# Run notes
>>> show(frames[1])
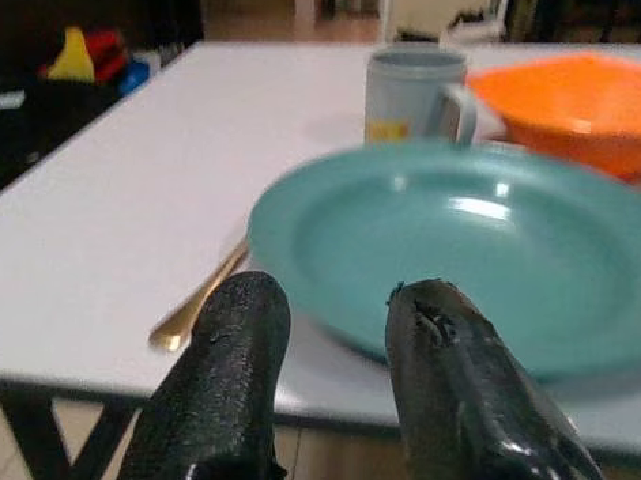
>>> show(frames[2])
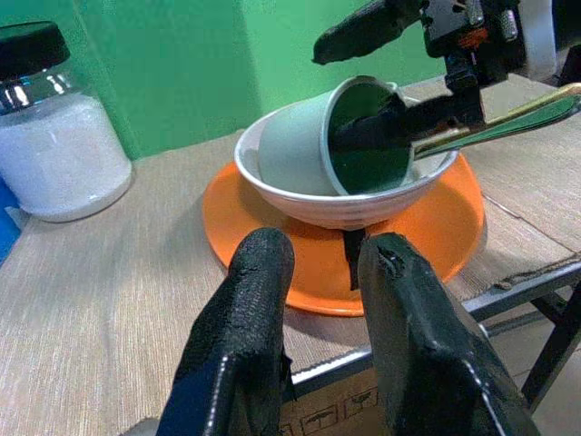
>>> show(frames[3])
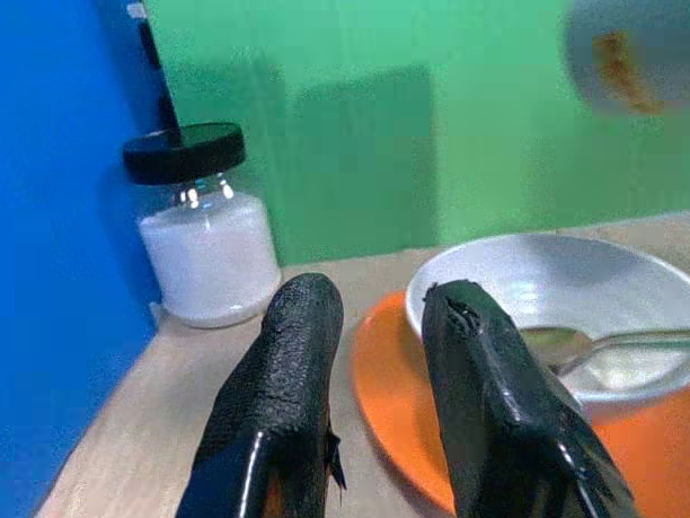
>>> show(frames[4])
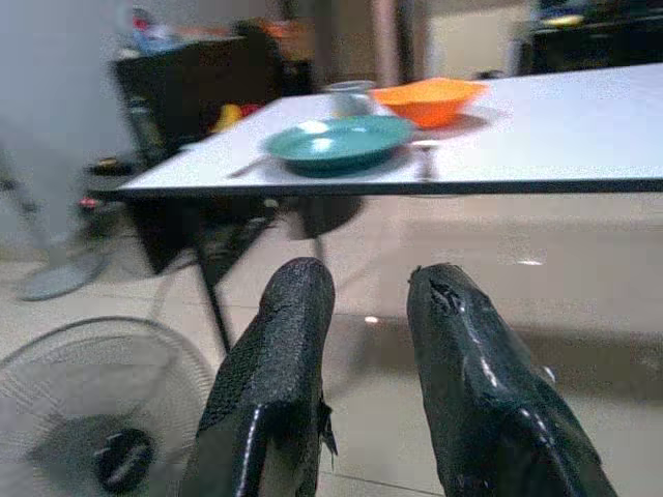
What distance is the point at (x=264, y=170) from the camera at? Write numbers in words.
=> sixty-two centimetres
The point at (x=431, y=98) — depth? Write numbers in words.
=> seventy-four centimetres
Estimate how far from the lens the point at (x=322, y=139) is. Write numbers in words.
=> sixty-six centimetres
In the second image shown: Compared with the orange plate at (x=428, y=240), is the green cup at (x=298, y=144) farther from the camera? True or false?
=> false
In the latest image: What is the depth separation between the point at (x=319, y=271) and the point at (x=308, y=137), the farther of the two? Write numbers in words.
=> fifty-eight centimetres
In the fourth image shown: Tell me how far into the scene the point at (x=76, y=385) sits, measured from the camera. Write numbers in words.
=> sixty-four centimetres
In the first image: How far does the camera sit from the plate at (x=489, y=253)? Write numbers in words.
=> thirty-four centimetres
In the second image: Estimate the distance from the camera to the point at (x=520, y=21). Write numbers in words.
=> fifteen centimetres
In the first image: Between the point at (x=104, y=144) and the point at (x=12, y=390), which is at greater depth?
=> the point at (x=104, y=144)
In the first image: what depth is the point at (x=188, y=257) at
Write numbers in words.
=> thirty-five centimetres
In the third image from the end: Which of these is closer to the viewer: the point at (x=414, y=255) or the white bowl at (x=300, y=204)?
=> the point at (x=414, y=255)
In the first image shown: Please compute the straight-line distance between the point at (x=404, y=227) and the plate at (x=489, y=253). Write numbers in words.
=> five centimetres
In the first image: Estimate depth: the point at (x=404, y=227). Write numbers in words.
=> thirty-six centimetres
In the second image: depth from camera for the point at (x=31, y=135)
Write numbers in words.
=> thirty-one centimetres
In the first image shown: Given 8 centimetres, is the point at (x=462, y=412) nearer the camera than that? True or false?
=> true
